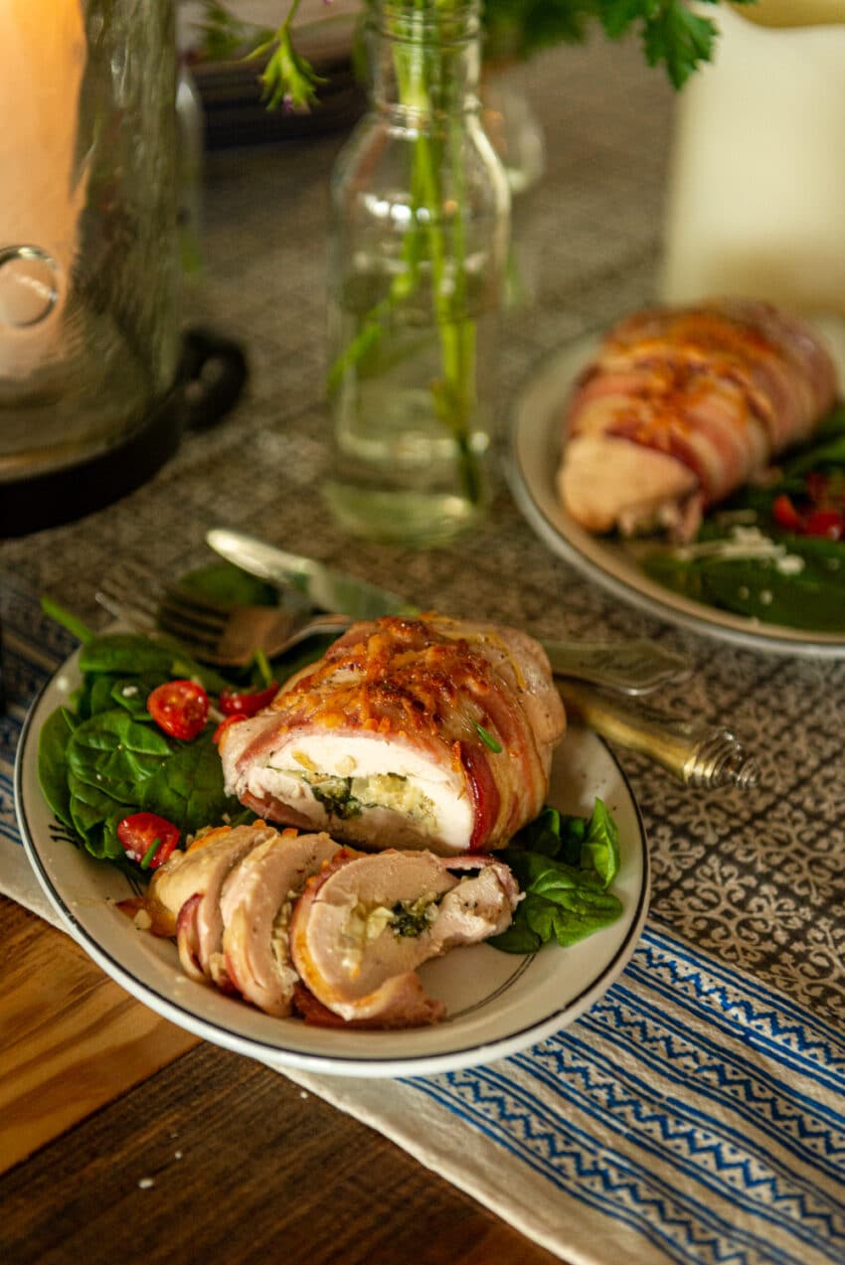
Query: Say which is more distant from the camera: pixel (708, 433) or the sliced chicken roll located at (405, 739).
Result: Pixel (708, 433).
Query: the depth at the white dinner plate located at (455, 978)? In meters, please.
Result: Roughly 0.752 meters.
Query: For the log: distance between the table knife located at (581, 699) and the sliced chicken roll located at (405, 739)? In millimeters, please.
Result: Roughly 128 millimeters.
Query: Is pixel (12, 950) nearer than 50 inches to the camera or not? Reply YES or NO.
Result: YES.
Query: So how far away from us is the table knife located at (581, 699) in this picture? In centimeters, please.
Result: Roughly 86.2 centimeters.
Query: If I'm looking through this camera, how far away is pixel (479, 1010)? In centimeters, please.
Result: Roughly 73.5 centimeters.
